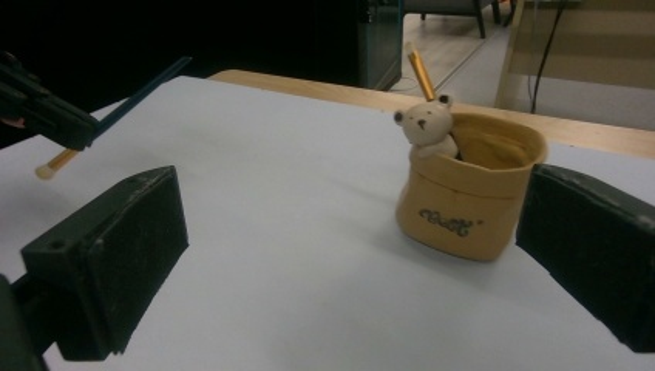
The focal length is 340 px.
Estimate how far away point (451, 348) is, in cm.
18.3
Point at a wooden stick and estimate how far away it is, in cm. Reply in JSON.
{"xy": [420, 71], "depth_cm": 22.8}
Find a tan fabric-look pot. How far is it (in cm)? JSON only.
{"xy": [467, 204], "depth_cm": 19.9}
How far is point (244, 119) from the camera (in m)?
0.436
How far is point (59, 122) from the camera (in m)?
0.245
